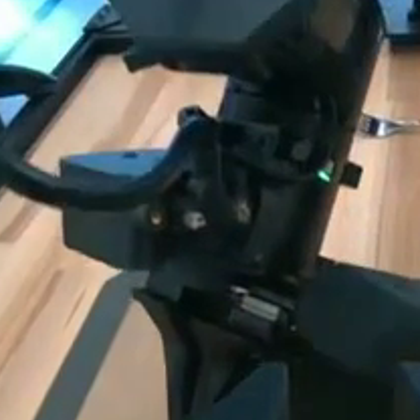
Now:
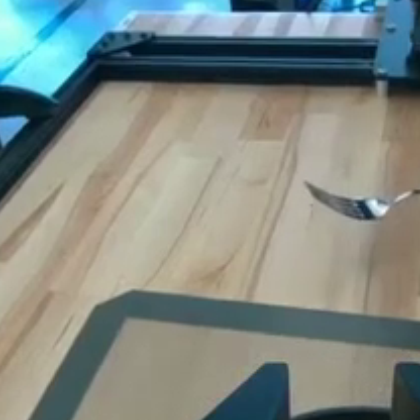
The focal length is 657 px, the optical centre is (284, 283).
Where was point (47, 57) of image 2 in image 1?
[46, 35]
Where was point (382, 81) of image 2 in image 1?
[386, 40]
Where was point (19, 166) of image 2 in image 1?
[22, 145]
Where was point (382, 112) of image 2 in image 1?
[387, 71]
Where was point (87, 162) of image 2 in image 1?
[89, 138]
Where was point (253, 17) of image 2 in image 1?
out of view
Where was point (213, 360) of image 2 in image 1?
hidden
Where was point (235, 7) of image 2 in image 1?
out of view
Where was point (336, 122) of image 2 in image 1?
hidden
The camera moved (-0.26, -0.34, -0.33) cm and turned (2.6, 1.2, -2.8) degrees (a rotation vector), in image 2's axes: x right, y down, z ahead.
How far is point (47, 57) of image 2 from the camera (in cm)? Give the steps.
Same point in image 1: (46, 35)
Lens distortion: small
Without the rotation = (46, 35) rotated by (-2.6, -1.2, 2.8) degrees = (46, 55)
Shift in y = 55 - 57 = -2 px, too small to triangulate
Estimated depth ≈ 285.8 cm
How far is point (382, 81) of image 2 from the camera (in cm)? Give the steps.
Same point in image 1: (386, 40)
Lens distortion: small
Without the rotation = (386, 40) rotated by (-2.6, -1.2, 2.8) degrees = (381, 79)
Shift in y = 79 - 81 = -2 px, too small to triangulate
Estimated depth ≈ 64.9 cm
